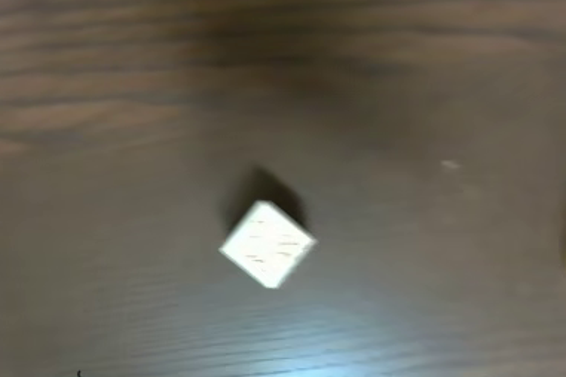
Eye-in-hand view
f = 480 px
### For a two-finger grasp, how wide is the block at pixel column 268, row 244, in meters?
about 0.032 m

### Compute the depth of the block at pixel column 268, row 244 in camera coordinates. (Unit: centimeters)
about 22.1 cm

